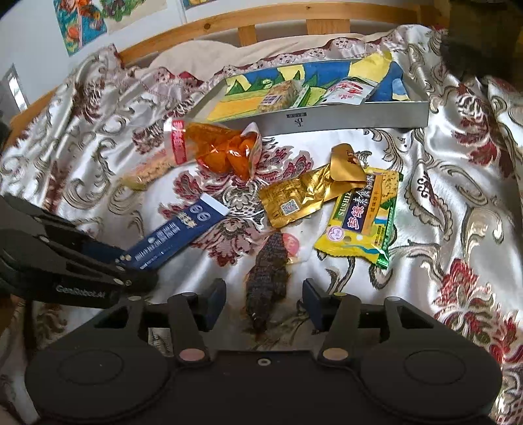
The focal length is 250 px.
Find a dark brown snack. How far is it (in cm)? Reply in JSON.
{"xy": [266, 280], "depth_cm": 16.8}
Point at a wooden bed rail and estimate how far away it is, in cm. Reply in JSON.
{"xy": [261, 19], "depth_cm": 48.7}
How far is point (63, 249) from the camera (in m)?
0.11
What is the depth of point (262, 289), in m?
0.16
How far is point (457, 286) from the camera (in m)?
0.13
